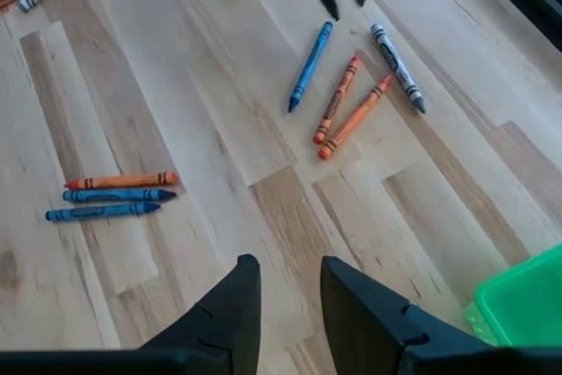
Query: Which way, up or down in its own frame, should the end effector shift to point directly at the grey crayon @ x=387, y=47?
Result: Up
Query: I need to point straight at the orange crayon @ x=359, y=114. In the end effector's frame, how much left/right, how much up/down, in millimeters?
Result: 68 mm to the right / 21 mm up
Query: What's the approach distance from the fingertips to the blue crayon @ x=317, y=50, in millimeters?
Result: Around 248 mm
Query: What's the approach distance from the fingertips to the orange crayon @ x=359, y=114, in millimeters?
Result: Around 206 mm
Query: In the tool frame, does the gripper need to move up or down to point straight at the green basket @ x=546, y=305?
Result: Down
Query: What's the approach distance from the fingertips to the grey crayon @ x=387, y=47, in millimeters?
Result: Around 241 mm
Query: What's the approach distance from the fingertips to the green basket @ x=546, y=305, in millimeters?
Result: Around 111 mm
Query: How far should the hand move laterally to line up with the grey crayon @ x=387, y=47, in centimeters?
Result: 9.5 cm to the right
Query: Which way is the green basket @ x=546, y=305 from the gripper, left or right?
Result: Right
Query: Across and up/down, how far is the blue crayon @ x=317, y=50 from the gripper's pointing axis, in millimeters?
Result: 38 mm to the right / 70 mm up
